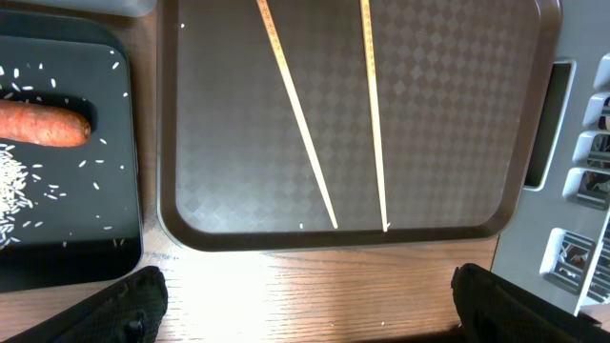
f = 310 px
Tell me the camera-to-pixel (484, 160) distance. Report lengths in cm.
36.5
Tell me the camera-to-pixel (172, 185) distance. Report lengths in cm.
26.7
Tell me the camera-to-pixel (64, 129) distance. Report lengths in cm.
21.3
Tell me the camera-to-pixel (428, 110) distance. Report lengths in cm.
32.7
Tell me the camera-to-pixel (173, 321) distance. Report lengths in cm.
30.1
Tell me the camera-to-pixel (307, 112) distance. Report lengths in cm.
28.9
